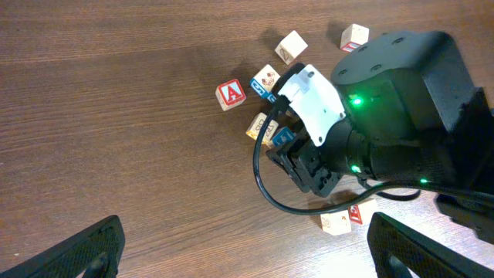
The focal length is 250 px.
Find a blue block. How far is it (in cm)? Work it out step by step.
Position in the image: (263, 93)
Endpoints: (250, 81), (267, 96)
Size in the image = √((267 − 250)² + (96 − 81)²) = 23 px
Real size ≈ 3.2 cm
Depth = focal length × real size / size in the image = 250 × 3.2 / 23 = 34.8 cm
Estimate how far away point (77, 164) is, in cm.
31.6
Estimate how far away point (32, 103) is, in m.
0.313
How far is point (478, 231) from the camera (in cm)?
15.1
